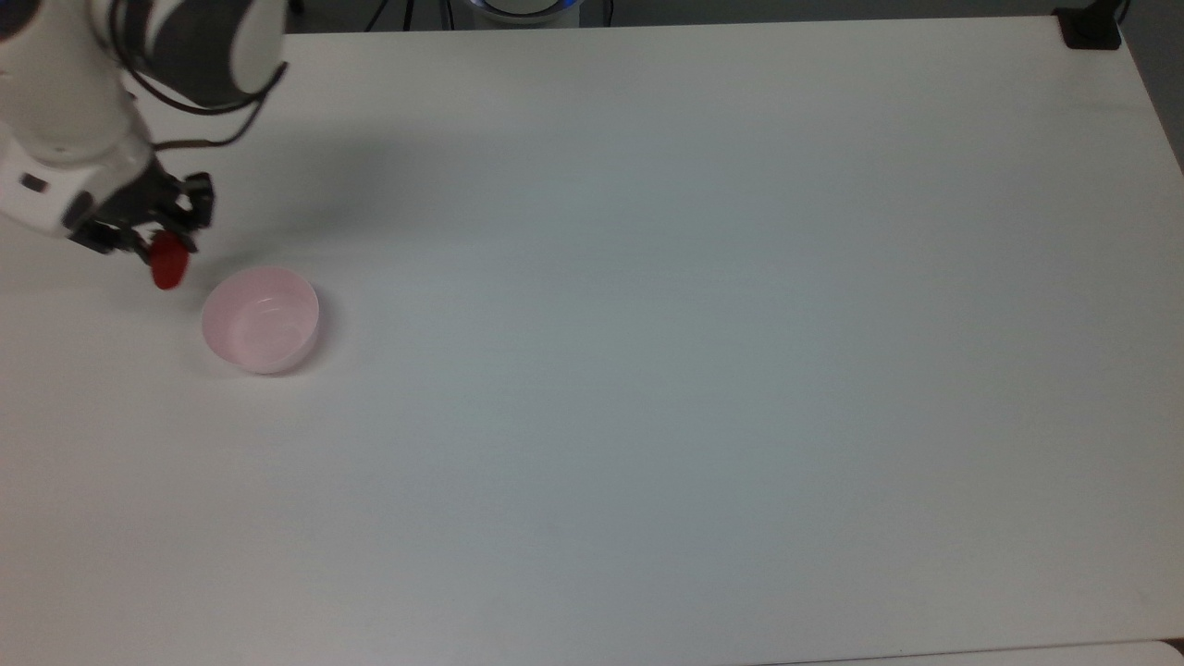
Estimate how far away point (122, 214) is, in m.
0.713
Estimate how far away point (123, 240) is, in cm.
78.2
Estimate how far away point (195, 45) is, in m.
0.577
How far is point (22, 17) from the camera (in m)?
0.526
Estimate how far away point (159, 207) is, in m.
0.762
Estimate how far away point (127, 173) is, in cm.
66.6
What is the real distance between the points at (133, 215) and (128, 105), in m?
0.115
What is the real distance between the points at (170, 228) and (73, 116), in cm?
21.5
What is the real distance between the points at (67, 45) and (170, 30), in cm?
6.5
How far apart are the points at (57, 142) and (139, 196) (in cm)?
10.2
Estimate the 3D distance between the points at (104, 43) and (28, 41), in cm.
8.1
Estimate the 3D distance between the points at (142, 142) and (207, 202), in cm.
11.9
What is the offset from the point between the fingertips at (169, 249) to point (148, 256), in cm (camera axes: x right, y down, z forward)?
-1.3, 0.9, -1.7
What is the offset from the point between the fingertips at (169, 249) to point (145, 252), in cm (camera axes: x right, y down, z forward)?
-1.2, 0.6, -2.4
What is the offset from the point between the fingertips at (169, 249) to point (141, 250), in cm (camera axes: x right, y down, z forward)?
-1.1, 0.4, -3.2
